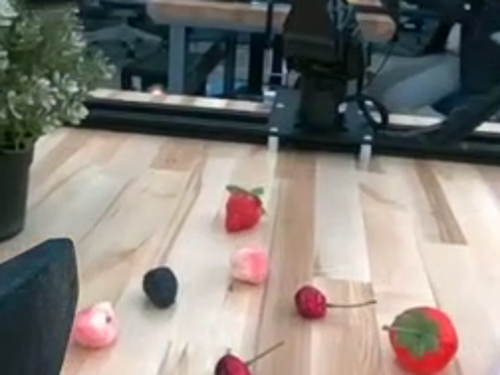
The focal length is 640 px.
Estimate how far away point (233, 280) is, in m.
0.495
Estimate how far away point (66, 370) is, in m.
0.382
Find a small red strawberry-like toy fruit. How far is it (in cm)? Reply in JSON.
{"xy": [421, 332], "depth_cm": 39.3}
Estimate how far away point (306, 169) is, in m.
0.744
